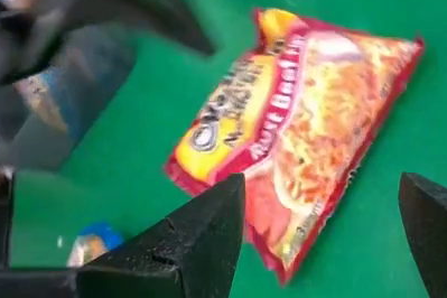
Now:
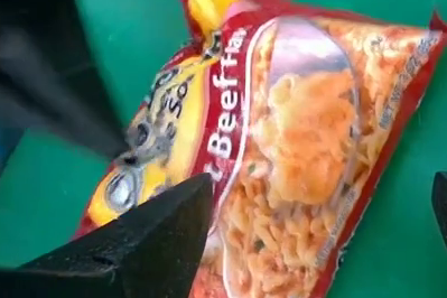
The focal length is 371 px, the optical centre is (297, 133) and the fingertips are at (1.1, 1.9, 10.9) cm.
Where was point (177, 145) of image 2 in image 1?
[250, 103]
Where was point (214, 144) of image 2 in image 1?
[278, 101]
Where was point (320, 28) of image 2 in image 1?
[347, 36]
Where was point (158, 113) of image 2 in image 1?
[238, 84]
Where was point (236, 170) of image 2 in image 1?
[291, 117]
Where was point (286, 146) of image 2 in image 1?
[323, 103]
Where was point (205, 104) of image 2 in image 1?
[273, 78]
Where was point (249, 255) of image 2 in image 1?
[294, 168]
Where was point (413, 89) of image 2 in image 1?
[401, 76]
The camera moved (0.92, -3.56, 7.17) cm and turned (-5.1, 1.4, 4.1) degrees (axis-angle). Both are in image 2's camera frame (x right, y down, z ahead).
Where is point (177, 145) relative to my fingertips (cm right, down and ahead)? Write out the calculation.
Same point in image 1: (250, 103)
Lens distortion: small
Without the rotation = (250, 103) rotated by (5.1, -1.4, -4.1) degrees = (237, 73)
Shift in y = 73 - 145 = -72 px
Pixels from centre = 73 - 133 = -60 px
Depth = (focal length × move down - pixels from centre × move ahead) / shift = (371 × (-3.56) - (-60) × 7.17) / (-72) = (-1320.76 - (-430.2)) / (-72) = -890.56 / (-72) = 12.4 cm
Right of the camera = (x - centre x) × depth / focal length = (177 - 297) × 12.4 / 371 = -4.0 cm
Down from the camera = (y - centre y) × depth / focal length = (145 - 133) × 12.4 / 371 = 0.4 cm
From the fingertips = (right, down, depth) - fingertips = (-4.0, 0.4, 12.4) - (1.1, 1.9, 10.9) = (-5.1, -1.5, 1.5) cm
Would closing now pinch that exact spot? no
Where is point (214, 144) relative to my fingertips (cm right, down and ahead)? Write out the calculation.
Same point in image 1: (278, 101)
Lens distortion: small
Without the rotation = (278, 101) rotated by (5.1, -1.4, -4.1) degrees = (265, 69)
Shift in y = 69 - 144 = -75 px
Pixels from centre = 69 - 133 = -64 px
Depth = (focal length × move down - pixels from centre × move ahead) / shift = (371 × (-3.56) - (-64) × 7.17) / (-75) = (-1320.76 - (-458.88)) / (-75) = -861.88 / (-75) = 11.5 cm
Right of the camera = (x - centre x) × depth / focal length = (214 - 297) × 11.5 / 371 = -2.6 cm
Down from the camera = (y - centre y) × depth / focal length = (144 - 133) × 11.5 / 371 = 0.3 cm
From the fingertips = (right, down, depth) - fingertips = (-2.6, 0.3, 11.5) - (1.1, 1.9, 10.9) = (-3.7, -1.6, 0.6) cm
Would closing now pinch that exact spot? maybe
